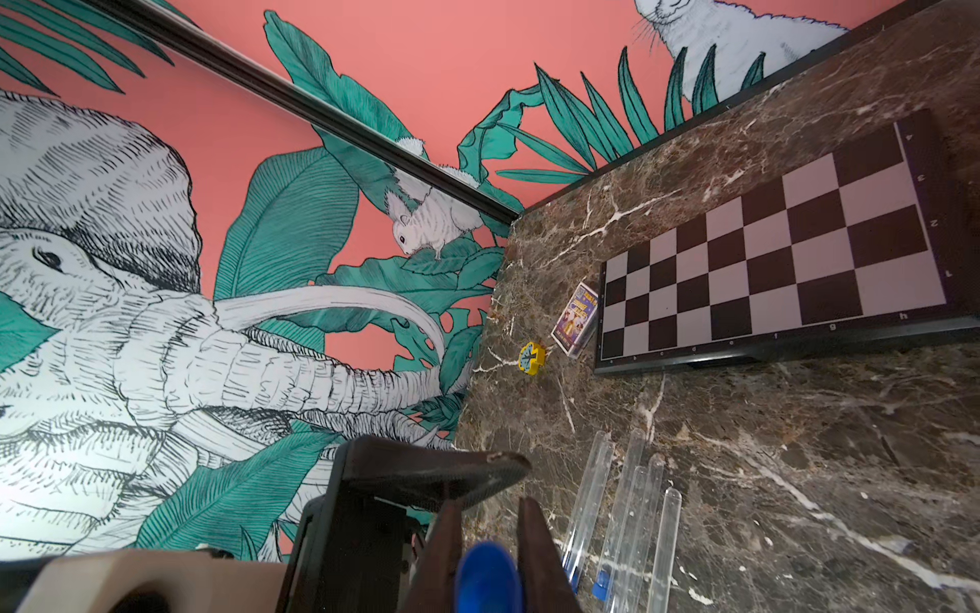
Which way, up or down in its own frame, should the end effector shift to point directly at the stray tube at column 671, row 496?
down
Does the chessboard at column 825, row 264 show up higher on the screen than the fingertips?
yes
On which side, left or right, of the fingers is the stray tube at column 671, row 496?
right
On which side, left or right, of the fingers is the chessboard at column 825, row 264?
right
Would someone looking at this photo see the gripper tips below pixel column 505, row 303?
yes
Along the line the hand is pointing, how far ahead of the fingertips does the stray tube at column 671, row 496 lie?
15.3 centimeters
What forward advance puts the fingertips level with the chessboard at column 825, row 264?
17.7 centimeters
